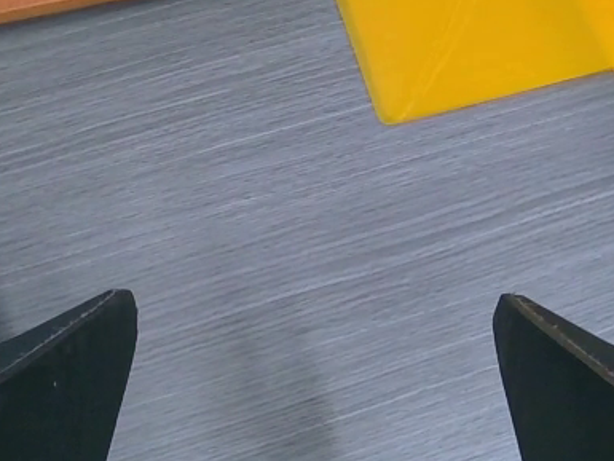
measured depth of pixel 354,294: 12 in
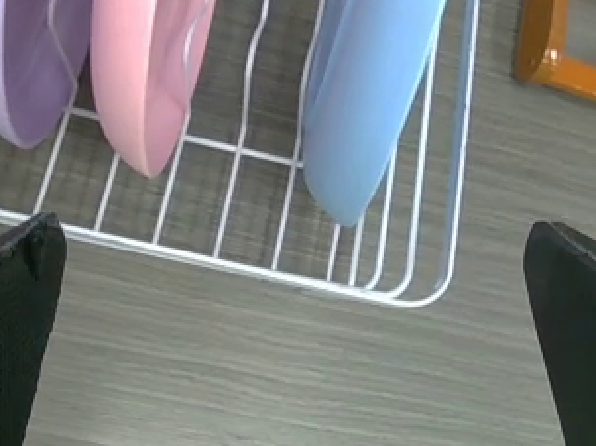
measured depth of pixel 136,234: 16 in
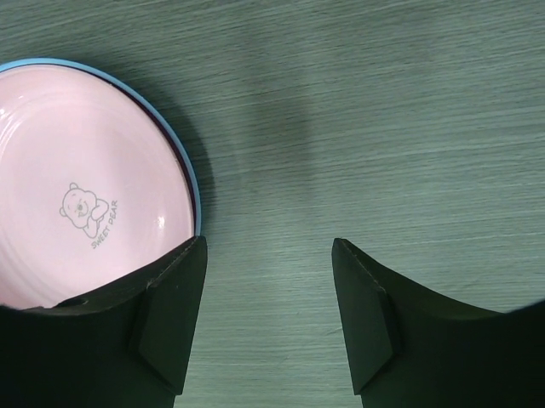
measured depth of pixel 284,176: 9 in
